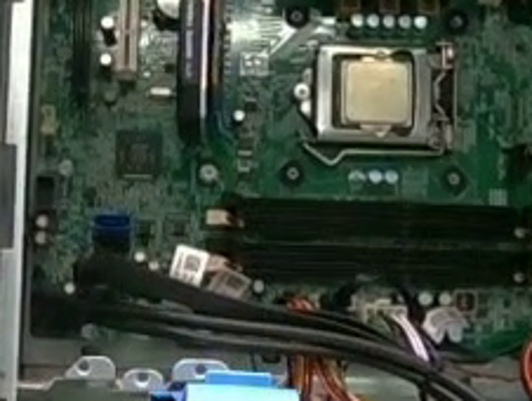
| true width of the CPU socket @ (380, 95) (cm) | 4.5 |
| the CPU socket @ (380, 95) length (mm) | 65 |
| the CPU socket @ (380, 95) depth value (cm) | 42.6 |
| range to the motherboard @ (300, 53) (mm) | 433 |
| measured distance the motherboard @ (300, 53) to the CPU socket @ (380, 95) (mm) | 42 |
